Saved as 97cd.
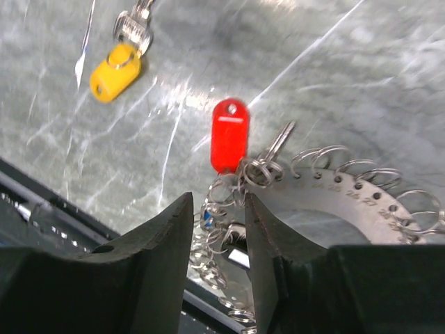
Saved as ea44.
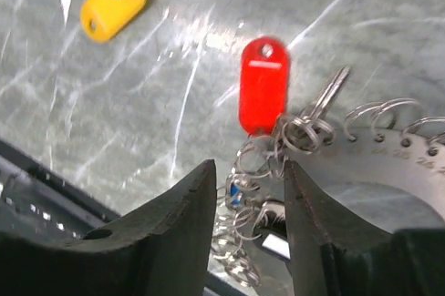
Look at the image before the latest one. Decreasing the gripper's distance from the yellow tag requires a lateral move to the left.
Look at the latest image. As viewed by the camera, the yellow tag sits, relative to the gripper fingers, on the left.
